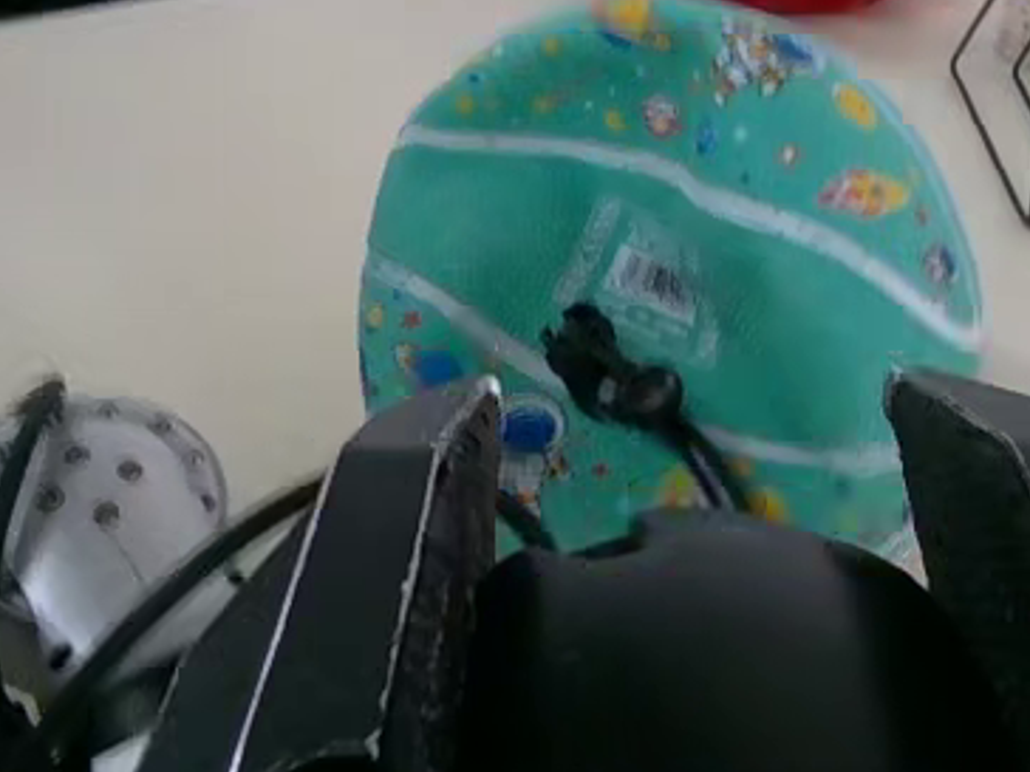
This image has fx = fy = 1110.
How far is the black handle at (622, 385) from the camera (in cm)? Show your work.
Physical size ≈ 6.1 cm
Edges: (551, 328), (743, 482)
Size in the image = √((743 - 551)² + (482 - 328)²) = 246 px
Distance = focal length · physical size / size in the image = 1110 · 6.1 / 246 = 27.5 cm
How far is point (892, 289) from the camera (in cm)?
24.9
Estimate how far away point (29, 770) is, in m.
0.207
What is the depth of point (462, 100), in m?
0.313
